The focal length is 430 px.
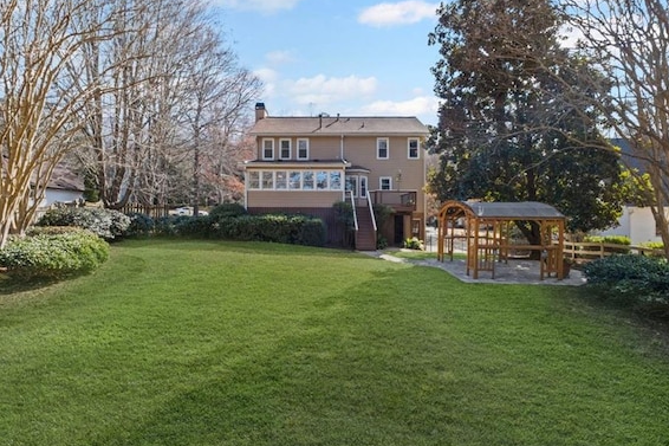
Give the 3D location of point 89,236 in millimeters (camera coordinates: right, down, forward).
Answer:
(-6273, 330, 10989)

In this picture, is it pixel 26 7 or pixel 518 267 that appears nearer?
pixel 26 7

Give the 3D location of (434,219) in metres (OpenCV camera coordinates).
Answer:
(11.45, -0.42, 49.69)

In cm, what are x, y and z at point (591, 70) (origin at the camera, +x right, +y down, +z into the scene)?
(750, -446, 1263)

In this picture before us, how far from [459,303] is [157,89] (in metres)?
16.8

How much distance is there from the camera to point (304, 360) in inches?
207

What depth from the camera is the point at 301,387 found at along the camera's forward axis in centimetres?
462

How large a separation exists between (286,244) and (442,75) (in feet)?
30.5

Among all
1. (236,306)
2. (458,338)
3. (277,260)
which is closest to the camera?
(458,338)

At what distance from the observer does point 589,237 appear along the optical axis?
21.8m

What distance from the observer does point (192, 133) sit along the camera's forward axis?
23527 mm

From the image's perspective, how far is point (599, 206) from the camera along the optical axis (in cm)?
1506

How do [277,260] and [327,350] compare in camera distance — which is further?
[277,260]

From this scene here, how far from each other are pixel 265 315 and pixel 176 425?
2984mm

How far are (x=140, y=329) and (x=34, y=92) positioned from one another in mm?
6572

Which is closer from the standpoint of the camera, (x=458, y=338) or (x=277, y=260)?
(x=458, y=338)

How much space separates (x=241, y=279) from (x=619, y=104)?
8.74 meters

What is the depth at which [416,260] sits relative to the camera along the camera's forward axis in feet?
50.8

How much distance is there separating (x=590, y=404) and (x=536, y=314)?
3.30 metres

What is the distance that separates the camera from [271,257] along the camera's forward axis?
41.7 ft

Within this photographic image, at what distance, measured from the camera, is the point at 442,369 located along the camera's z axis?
16.8 feet

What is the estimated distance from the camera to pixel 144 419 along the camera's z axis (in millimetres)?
4027

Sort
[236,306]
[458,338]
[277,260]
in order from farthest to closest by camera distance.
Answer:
1. [277,260]
2. [236,306]
3. [458,338]
